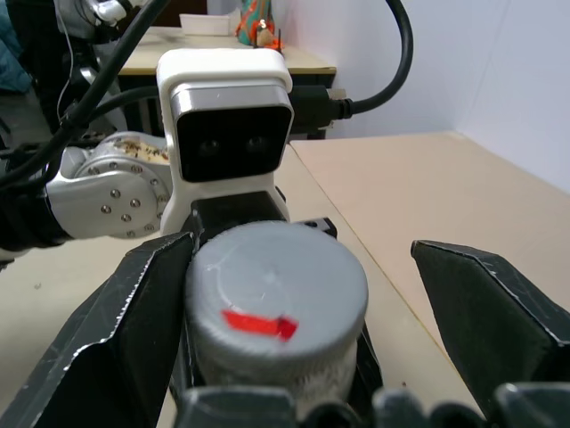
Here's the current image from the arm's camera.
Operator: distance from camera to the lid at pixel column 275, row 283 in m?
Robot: 0.084 metres.
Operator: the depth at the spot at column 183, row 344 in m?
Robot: 0.094 metres.
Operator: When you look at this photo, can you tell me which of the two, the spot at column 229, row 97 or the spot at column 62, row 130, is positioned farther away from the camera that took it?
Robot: The spot at column 62, row 130.
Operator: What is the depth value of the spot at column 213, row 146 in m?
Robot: 0.123 metres.
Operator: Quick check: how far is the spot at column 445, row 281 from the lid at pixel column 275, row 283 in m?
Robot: 0.042 metres.
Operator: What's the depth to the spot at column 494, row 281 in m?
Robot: 0.069 metres.
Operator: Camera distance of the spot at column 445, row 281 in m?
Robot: 0.086 metres.
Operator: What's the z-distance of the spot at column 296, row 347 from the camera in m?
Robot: 0.071 metres.
